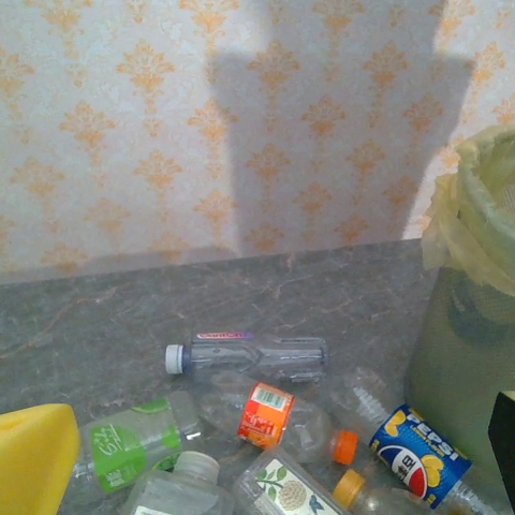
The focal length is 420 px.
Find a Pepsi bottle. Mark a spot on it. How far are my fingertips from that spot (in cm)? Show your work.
Where the fingertips would meet: pixel (282, 414), depth ≈ 9.4 cm
Pepsi bottle: pixel (422, 456), depth ≈ 38.0 cm
Ahead = object depth - fingertip depth = 38.0 - 9.4 = 28.6 cm
Right of the fingertips ≈ 13.1 cm
Down from the fingertips ≈ 14.5 cm
Straight-line distance = √(ahead² + right² + down²) = √(28.6² + 13.1² + 14.5²) = 34.6 cm
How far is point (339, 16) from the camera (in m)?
0.469
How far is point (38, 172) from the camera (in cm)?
49.9
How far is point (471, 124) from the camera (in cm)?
60.4
